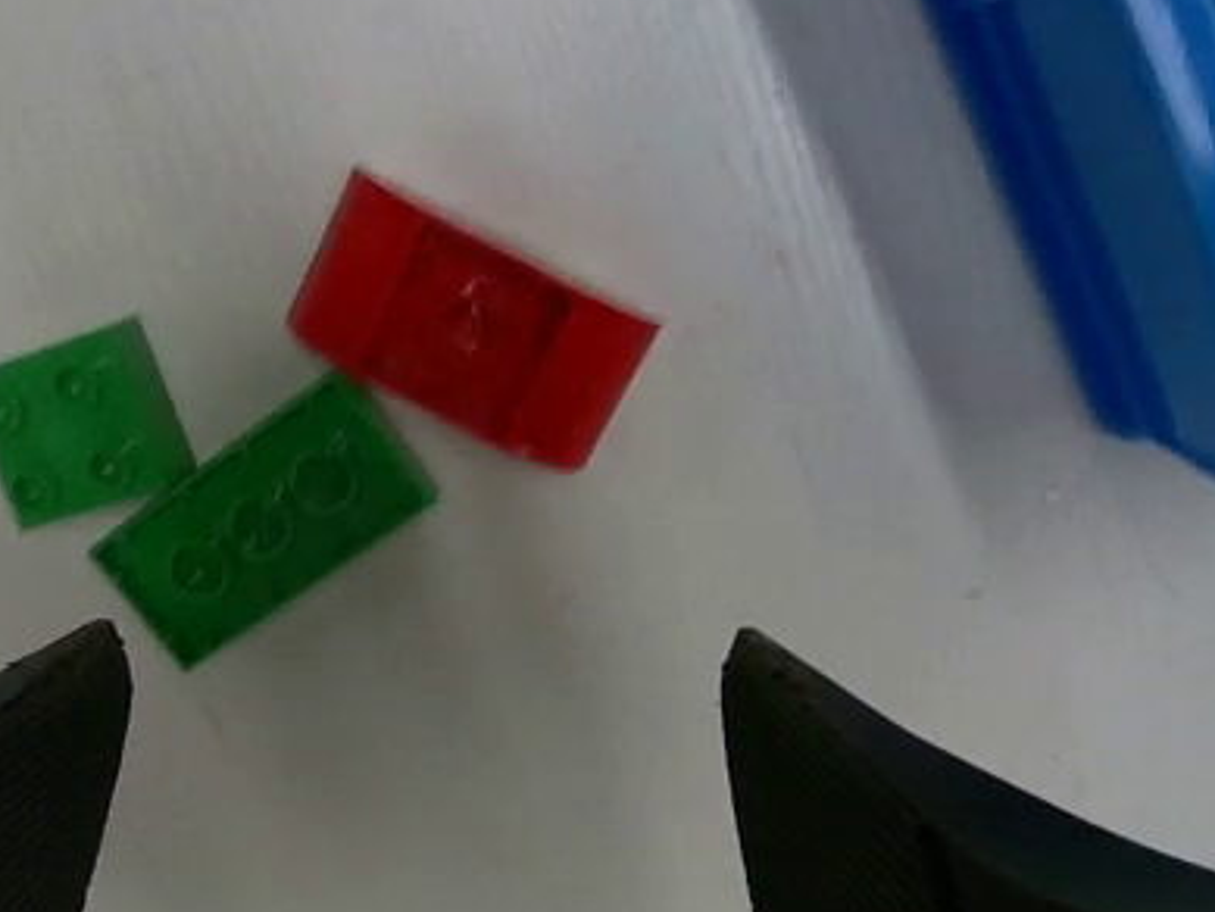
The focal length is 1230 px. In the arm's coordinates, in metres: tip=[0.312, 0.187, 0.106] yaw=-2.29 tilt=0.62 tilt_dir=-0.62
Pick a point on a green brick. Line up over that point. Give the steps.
Green brick: pixel (323, 476)
Spot straight below the gripper: (477, 471)
Offset right in the picture: about -0.030 m
Offset up in the picture: about 0.001 m
Picture right, in the arm's axes = (cos(yaw), sin(yaw)) = (cos(-2.29), sin(-2.29)) = (-0.659, -0.752)
Picture up, in the arm's axes = (-sin(yaw), cos(yaw)) = (0.752, -0.659)
Move = offset right * picture right + offset up * picture up = -0.030 * (-0.659, -0.752) + 0.001 * (0.752, -0.659) = (0.021, 0.022) m
New position = tip + move = (0.312, 0.187) + (0.021, 0.022) = (0.333, 0.209) m
Length of the move = sqrt(0.021^2 + 0.022^2) = 0.030 m
Lined up before the move (within 0.02 m)? 0.030 >= 0.02, so no
